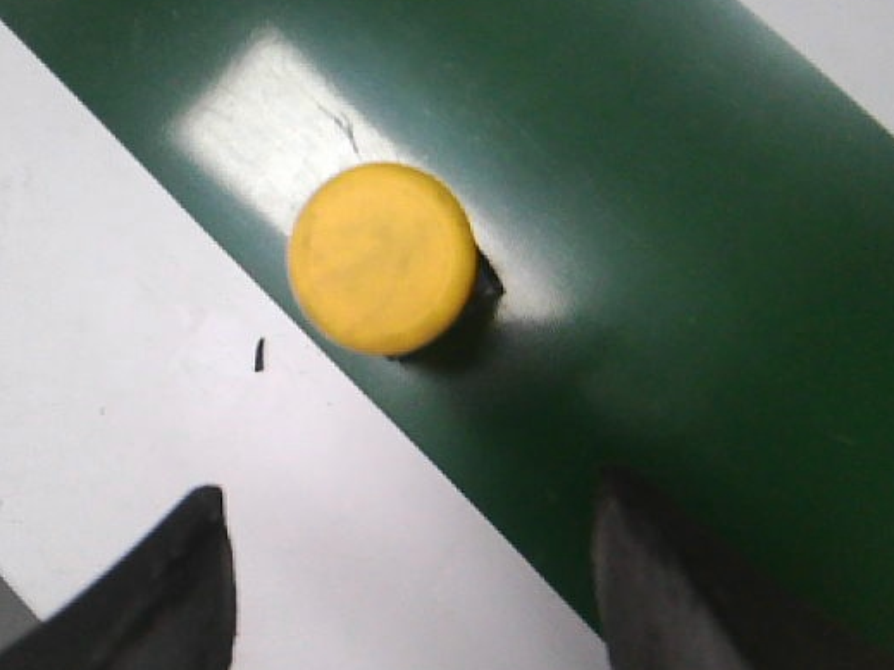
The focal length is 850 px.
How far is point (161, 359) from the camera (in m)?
0.33
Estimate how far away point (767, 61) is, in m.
0.23
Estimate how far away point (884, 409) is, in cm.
22.2
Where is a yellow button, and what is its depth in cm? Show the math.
Location: (381, 250)
Edges: (316, 326), (451, 191)
Size in the image = sqrt((451 - 316)**2 + (326 - 191)**2) = 191 px
Physical size ~ 2.7 cm
Distance = focal length * physical size / size in the image = 850 * 2.7 / 191 = 12.0 cm
